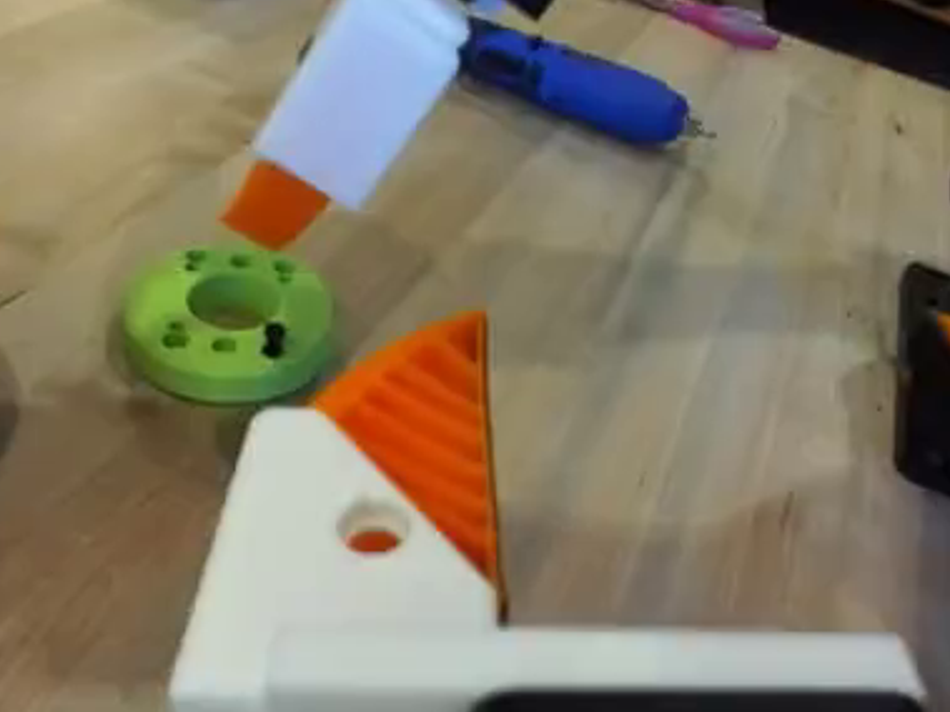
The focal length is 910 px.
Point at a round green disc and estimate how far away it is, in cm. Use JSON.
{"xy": [226, 309], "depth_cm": 40.7}
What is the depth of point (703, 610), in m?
0.34
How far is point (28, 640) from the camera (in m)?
0.28
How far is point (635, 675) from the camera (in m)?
0.09
